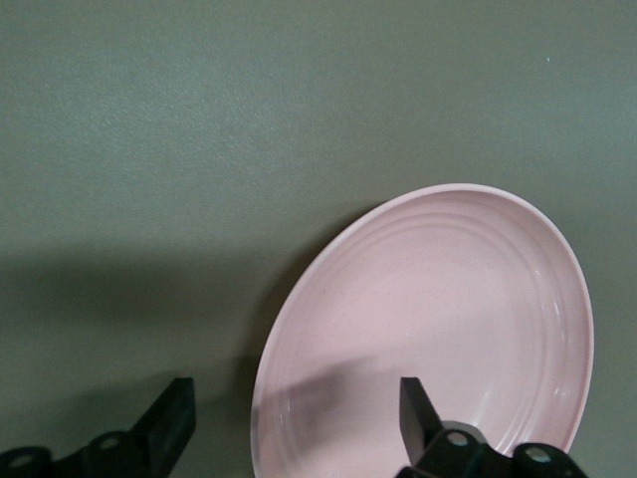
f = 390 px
Q: Across and up/down, how far is the pink plate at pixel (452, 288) from where the TCP is pointing?
A: right by 3.2 inches, then up by 1.4 inches
Q: Forward gap along the tool axis between gripper tips and the pink plate?
A: approx. 1.8 inches
